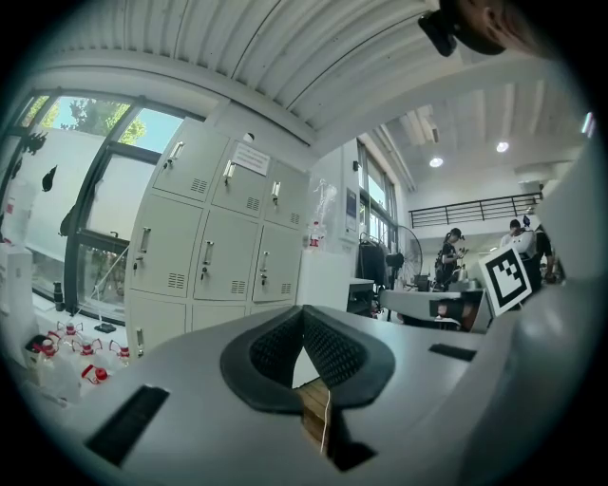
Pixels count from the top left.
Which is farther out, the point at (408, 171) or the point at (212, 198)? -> the point at (408, 171)
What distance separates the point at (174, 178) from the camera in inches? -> 19.6 inches
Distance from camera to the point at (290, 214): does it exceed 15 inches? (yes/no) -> yes
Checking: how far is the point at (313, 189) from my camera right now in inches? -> 45.7 inches
